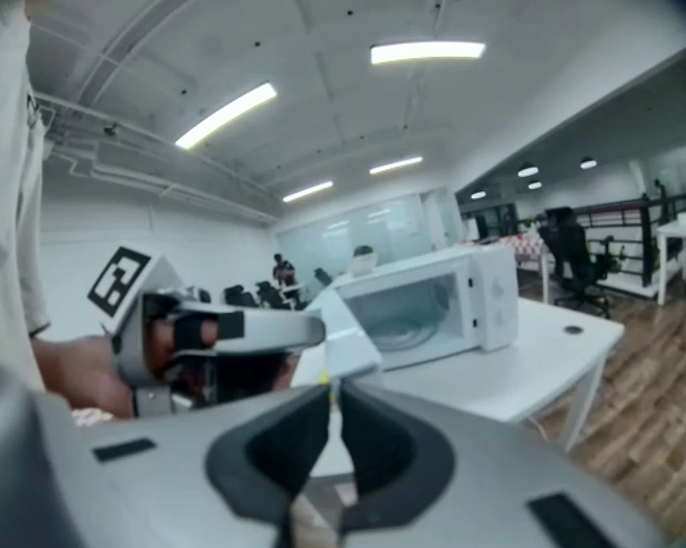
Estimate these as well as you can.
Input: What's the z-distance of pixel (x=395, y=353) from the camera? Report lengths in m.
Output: 0.5
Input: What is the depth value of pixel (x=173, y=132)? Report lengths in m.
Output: 2.0
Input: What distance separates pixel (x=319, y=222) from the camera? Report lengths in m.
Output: 5.4
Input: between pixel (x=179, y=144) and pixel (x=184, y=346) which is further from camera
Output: pixel (x=179, y=144)
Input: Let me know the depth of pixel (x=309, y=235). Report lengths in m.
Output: 5.5
